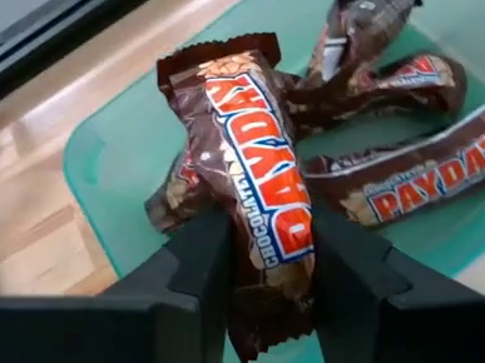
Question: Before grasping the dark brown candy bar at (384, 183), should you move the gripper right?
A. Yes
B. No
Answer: A

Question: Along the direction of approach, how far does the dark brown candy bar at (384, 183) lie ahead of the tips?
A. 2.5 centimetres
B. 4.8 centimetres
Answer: B

